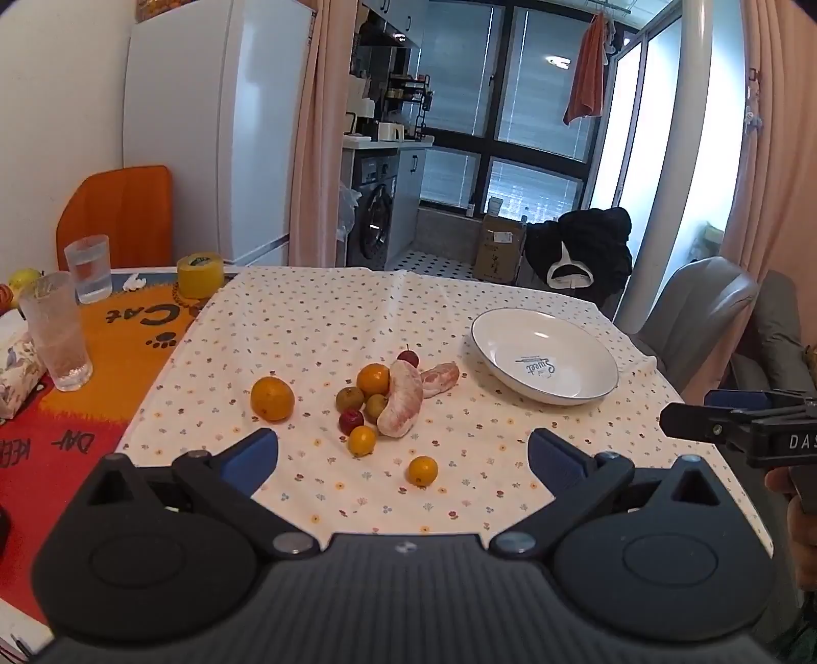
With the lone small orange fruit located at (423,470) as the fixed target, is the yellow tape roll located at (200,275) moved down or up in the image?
Down.
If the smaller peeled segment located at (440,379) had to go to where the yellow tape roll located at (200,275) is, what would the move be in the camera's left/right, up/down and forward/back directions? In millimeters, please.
Left 356 millimetres; up 145 millimetres; forward 109 millimetres.
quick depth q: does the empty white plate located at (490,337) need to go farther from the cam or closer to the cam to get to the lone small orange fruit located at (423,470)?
Closer.
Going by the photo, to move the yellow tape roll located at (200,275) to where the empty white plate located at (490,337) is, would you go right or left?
Right.
